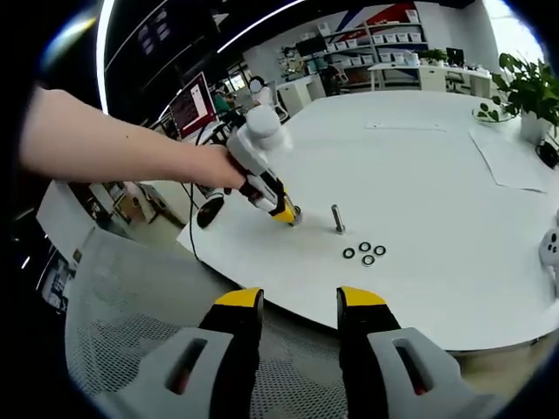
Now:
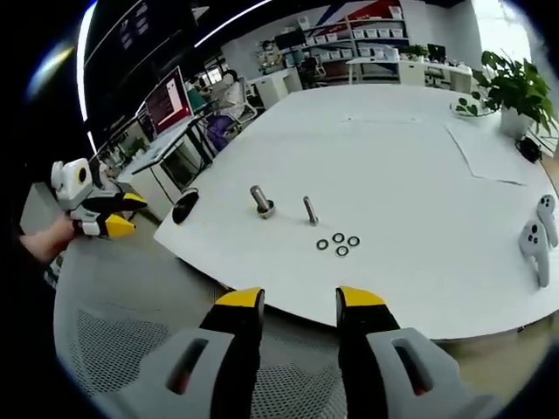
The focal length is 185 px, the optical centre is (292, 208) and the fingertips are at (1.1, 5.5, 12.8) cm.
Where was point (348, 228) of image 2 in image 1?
[375, 236]
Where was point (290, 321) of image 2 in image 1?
[303, 325]
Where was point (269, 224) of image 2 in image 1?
[295, 231]
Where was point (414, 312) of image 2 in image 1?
[432, 323]
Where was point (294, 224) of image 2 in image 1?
[321, 232]
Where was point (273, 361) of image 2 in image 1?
[284, 364]
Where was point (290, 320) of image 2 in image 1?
[303, 324]
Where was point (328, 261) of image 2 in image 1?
[354, 270]
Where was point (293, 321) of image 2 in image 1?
[305, 325]
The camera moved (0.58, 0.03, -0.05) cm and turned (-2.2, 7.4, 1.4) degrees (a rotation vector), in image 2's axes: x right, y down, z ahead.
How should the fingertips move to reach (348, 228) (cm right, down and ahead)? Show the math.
Same point in image 1: (375, 236)
Lens distortion: small
Without the rotation = (375, 236) rotated by (2.2, -7.4, -1.4) degrees = (348, 226)
Shift in y = 226 - 228 = -2 px, too small to triangulate
Depth ≈ 28.7 cm
Right of the camera ≈ 9.2 cm
Down from the camera ≈ 3.2 cm
From the fingertips = (right, down, depth) - fingertips = (9.2, 3.2, 28.7) - (1.1, 5.5, 12.8) = (8.1, -2.3, 15.9) cm
Is that point where the fingertips would close? no
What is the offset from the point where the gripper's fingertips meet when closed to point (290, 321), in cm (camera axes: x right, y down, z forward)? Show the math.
Same point in image 1: (303, 325)
Lens distortion: too large to triangulate
Depth ≈ 21.9 cm
Right of the camera ≈ -0.2 cm
Down from the camera ≈ 15.5 cm
From the fingertips = (right, down, depth) - fingertips = (-0.2, 15.5, 21.9) - (1.1, 5.5, 12.8) = (-1.3, 10.0, 9.1) cm
Is that point where the fingertips would close? no
